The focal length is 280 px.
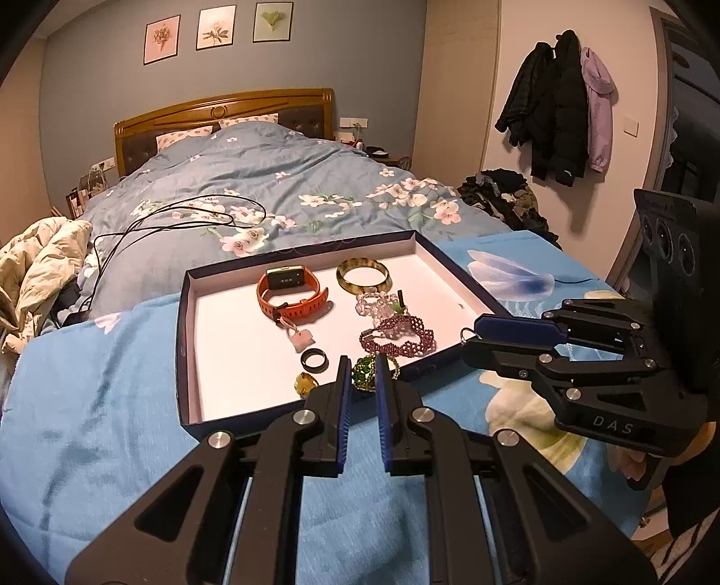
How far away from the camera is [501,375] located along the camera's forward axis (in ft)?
0.424

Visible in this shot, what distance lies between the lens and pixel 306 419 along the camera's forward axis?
7.7 cm

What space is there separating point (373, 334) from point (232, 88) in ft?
7.455

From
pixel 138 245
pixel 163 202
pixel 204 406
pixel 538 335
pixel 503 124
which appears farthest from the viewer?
pixel 503 124

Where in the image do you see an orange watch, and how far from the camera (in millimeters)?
(288,294), 291 millimeters

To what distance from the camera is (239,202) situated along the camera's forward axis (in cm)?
77.5

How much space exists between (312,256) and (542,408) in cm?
29.5

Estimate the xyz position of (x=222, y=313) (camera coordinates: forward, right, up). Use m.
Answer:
(0.259, -0.143, -0.023)

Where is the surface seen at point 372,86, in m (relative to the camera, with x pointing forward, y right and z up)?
(1.929, 0.095, 1.786)

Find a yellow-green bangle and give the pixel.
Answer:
(362, 276)

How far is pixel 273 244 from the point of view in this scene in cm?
58.6

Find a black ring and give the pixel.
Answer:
(314,359)

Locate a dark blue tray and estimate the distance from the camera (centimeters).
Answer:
(183, 342), 19.8 centimeters

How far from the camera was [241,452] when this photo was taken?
0.223 feet

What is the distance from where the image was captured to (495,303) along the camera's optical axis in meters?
0.265

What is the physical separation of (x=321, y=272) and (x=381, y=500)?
0.252m

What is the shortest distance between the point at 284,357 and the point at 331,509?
0.132 metres

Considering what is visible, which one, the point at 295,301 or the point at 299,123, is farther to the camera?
the point at 299,123

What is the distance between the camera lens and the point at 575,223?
1.204 m

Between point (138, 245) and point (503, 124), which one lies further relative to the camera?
point (503, 124)

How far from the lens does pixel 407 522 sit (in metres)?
0.128

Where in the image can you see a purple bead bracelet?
(398, 342)

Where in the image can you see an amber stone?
(306, 384)
